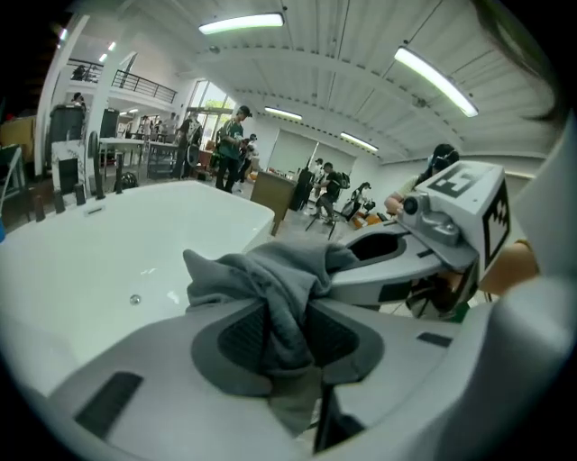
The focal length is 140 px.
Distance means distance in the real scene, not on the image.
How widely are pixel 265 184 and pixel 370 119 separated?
3.12m

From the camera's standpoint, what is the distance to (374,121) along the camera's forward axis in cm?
233.6

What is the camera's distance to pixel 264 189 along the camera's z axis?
155.2 centimetres

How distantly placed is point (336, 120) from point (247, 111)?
251.7cm

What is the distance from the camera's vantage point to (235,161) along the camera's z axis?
223.0cm

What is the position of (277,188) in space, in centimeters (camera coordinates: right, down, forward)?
(-11.3, -48.3, 153.9)

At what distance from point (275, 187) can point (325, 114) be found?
3.21m

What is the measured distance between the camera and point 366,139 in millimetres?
3081

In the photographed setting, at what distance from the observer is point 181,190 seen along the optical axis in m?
0.77

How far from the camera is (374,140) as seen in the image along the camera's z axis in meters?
2.90

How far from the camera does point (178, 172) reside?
7.553ft

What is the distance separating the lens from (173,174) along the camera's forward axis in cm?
229.0

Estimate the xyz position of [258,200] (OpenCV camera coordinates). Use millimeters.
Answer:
(-346, -360, 1601)

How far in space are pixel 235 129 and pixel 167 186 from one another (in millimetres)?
1878

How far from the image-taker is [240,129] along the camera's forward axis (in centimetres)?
195.5

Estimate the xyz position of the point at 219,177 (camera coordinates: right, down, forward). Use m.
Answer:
(-1.256, -0.976, 2.296)
